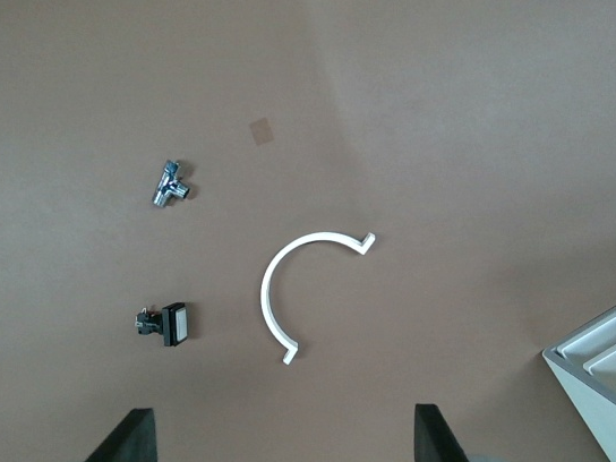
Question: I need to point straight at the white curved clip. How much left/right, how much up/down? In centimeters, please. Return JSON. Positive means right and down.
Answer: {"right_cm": 2.3, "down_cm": -4.5}

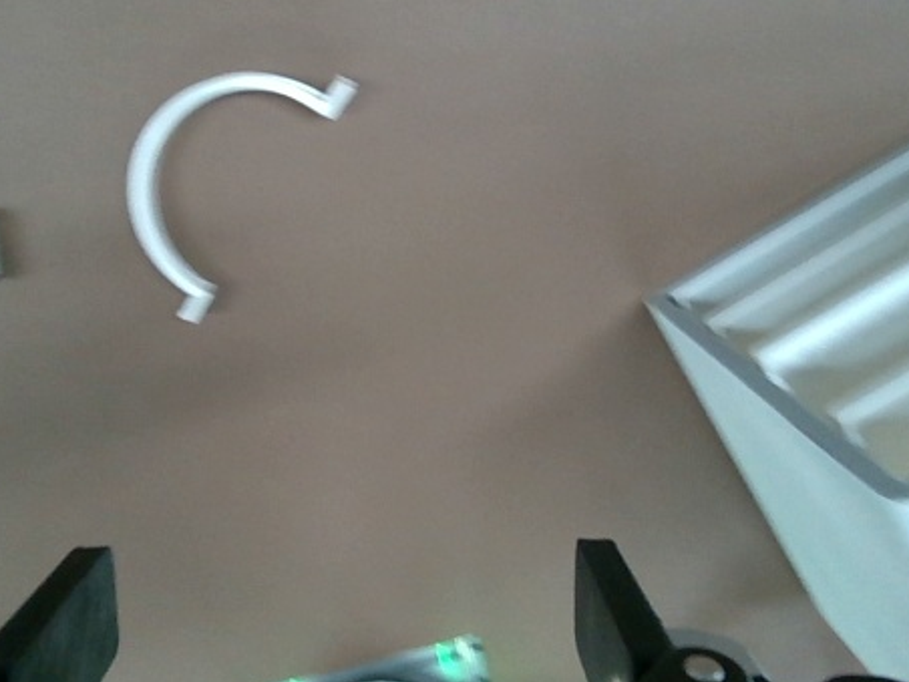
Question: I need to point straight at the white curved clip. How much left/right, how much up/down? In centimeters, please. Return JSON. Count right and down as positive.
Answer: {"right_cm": -3.7, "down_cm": -13.7}

